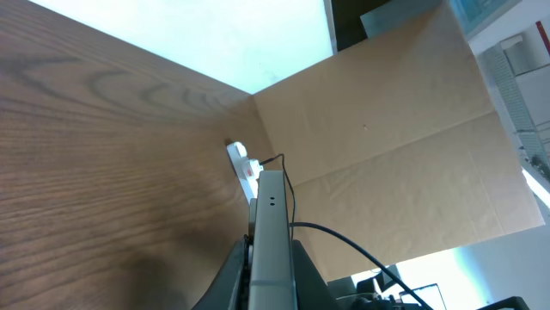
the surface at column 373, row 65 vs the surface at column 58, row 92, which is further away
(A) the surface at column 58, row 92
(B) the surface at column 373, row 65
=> B
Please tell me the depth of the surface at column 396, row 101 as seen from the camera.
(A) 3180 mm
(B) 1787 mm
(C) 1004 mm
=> C
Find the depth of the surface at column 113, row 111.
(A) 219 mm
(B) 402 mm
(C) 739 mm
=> B
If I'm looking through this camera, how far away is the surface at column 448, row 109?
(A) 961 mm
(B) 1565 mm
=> A
